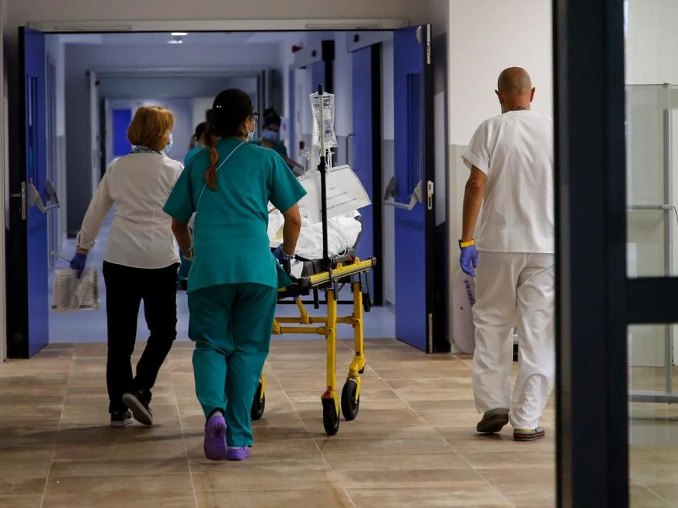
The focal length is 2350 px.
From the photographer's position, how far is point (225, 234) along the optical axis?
8.52m

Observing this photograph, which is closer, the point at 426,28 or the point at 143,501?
the point at 143,501

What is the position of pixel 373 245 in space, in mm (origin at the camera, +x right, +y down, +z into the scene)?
(283, -68, 19309)

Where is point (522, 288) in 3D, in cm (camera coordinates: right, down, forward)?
(73, 14, 934)

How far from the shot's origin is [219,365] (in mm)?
8670

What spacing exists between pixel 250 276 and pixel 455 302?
5.27 m

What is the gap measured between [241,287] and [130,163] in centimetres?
138

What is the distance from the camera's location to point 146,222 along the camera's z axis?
9697 mm

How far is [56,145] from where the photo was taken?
23729mm

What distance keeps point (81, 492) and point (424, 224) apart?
6352mm

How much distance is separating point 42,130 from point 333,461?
633cm

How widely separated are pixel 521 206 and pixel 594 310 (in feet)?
16.6

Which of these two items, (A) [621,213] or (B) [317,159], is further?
(B) [317,159]

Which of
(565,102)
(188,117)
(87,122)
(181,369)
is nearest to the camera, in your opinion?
(565,102)

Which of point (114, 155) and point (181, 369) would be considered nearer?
point (181, 369)

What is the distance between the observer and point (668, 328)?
4442 mm

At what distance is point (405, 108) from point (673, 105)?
10.2 meters

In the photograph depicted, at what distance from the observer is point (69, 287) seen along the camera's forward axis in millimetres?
10931

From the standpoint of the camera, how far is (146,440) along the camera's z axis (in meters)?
9.46

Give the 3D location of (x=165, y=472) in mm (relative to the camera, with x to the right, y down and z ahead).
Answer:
(-625, 785, 8441)

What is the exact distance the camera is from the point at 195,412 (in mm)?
10607

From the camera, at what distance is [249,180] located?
8.60 m

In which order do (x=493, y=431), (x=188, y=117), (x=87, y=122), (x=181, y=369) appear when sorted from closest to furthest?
(x=493, y=431) < (x=181, y=369) < (x=87, y=122) < (x=188, y=117)
